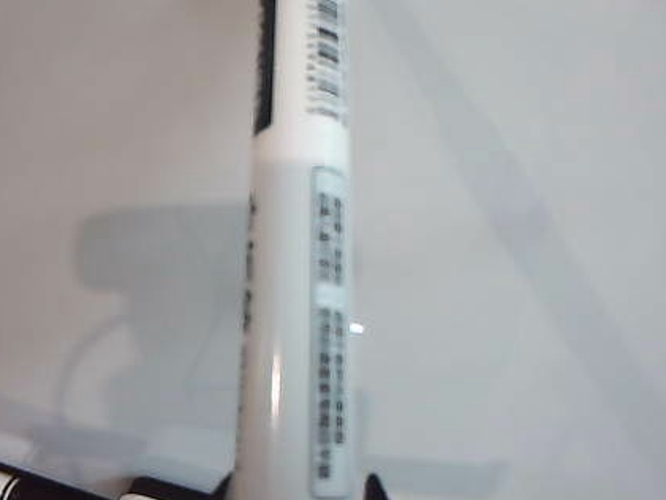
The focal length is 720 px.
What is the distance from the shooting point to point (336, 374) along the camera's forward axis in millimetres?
99

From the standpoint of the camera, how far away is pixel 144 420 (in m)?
0.314

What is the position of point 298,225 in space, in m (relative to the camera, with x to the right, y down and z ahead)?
(-0.005, -0.004, 0.105)

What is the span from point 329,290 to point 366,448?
18.6cm

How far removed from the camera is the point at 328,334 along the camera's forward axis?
0.101m

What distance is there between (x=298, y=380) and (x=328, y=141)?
0.039 meters

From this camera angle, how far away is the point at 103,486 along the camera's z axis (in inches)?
14.90

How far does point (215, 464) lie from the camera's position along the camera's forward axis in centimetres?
32.3

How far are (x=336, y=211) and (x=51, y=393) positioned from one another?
25.3 centimetres

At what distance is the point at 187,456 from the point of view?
0.327 m

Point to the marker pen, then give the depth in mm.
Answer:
[301, 231], 105 mm

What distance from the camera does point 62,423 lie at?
34.0 cm

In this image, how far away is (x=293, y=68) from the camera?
0.117 metres

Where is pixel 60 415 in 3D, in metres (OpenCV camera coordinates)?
(-0.121, 0.073, 0.334)
